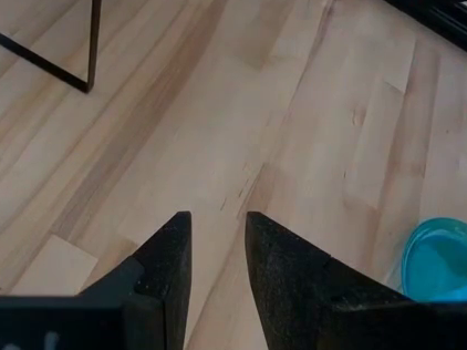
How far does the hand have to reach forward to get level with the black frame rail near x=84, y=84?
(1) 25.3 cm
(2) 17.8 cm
(1) 25.3 cm
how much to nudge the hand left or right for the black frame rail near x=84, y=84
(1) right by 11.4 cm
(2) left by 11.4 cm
(2) left by 11.4 cm
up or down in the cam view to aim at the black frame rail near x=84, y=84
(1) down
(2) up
(2) up
